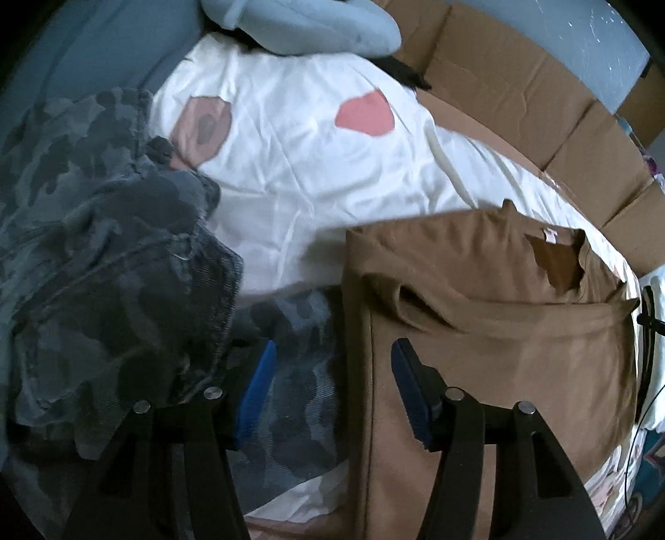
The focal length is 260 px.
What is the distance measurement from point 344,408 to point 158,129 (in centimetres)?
29.1

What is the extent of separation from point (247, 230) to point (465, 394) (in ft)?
0.564

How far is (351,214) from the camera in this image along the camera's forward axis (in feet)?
0.642

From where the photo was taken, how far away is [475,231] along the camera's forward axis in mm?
210

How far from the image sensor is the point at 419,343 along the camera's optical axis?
0.528 feet

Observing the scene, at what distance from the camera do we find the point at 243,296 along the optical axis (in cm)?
16.8

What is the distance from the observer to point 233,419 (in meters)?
0.064

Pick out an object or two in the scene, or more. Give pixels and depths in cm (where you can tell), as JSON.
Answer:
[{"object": "brown T-shirt", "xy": [498, 374], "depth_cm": 16.9}, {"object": "dark camouflage garment", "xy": [104, 270]}, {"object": "grey-blue neck pillow", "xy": [312, 25]}, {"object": "white sheet", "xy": [290, 165], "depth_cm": 19.2}]

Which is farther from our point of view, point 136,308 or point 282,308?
point 282,308

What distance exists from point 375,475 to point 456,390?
0.101 meters

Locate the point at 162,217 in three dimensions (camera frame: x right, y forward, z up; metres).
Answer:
(-0.083, 0.102, 0.030)

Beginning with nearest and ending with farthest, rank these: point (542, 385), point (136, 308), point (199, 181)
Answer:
point (136, 308)
point (199, 181)
point (542, 385)

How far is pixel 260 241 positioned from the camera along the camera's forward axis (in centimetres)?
18.0

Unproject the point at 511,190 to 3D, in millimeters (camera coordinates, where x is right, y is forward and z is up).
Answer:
(228, 254, 114)

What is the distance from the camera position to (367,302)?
0.152 meters

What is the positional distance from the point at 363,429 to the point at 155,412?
11.5 cm

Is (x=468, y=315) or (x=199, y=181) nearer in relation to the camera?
(x=199, y=181)

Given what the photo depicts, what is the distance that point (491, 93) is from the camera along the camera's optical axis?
12.01 inches
